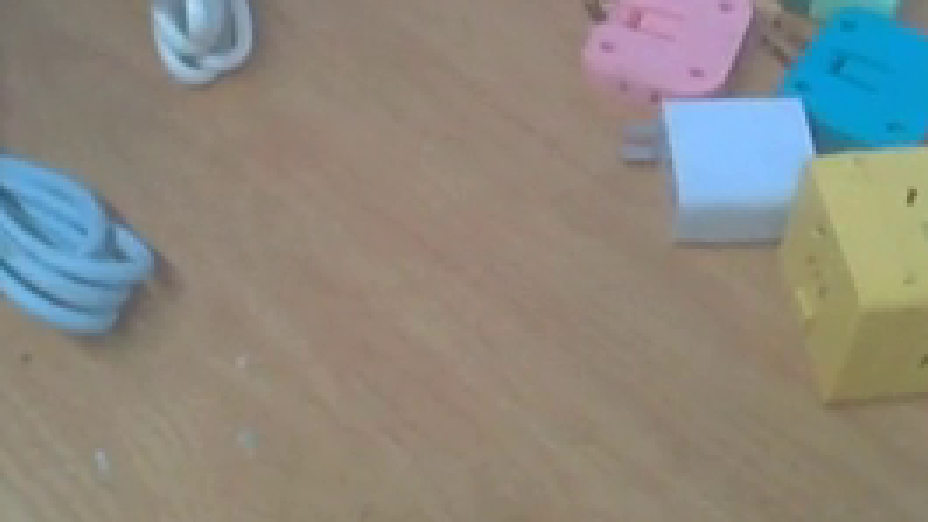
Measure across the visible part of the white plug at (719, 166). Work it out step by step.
True size ~ 5.2 cm
Edge pixels: (718, 98), (722, 241)
Apparent size = sqrt((722 - 718)**2 + (241 - 98)**2) = 143 px
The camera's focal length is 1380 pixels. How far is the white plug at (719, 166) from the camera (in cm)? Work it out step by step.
Distance from the camera = focal length * true size / apparent size = 1380 * 5.2 / 143 = 50.2 cm
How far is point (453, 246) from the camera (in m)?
0.486
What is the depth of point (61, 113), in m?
0.536
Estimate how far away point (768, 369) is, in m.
0.449
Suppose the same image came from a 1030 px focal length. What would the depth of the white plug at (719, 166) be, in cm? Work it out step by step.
Distance from the camera = focal length * true size / apparent size = 1030 * 5.2 / 143 = 37.5 cm
